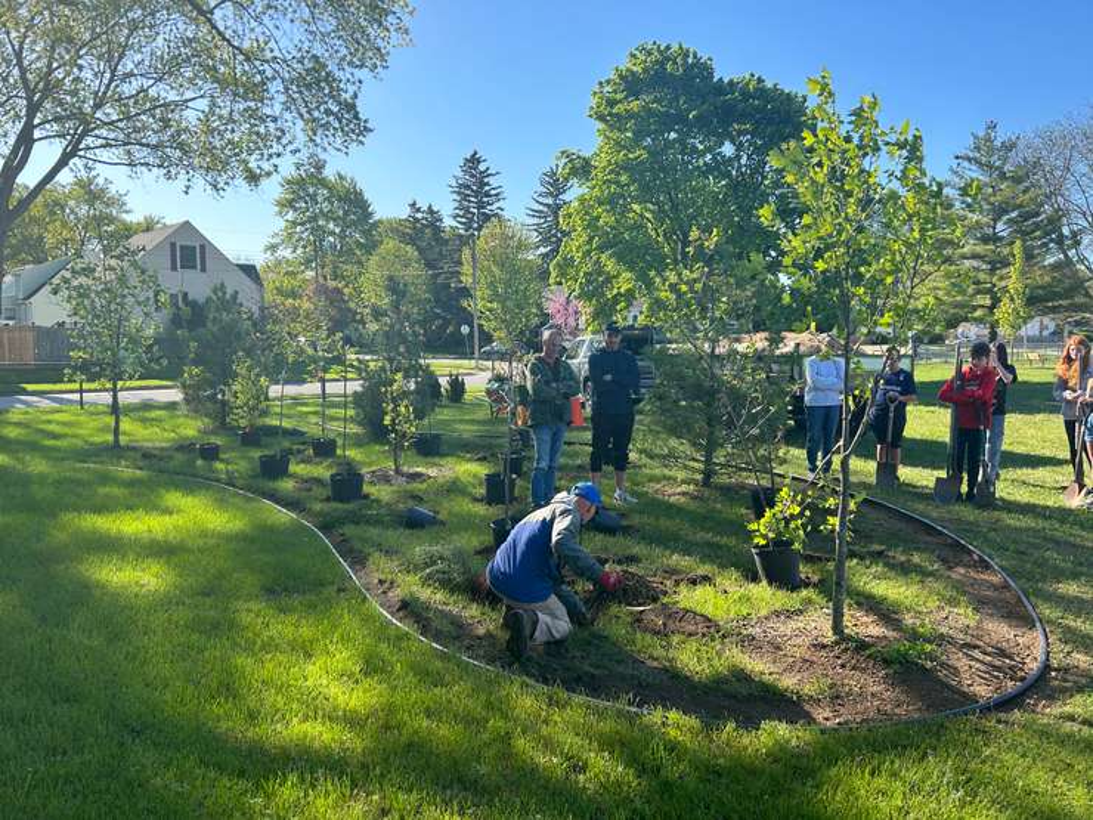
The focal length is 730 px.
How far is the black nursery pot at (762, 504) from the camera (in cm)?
664.1
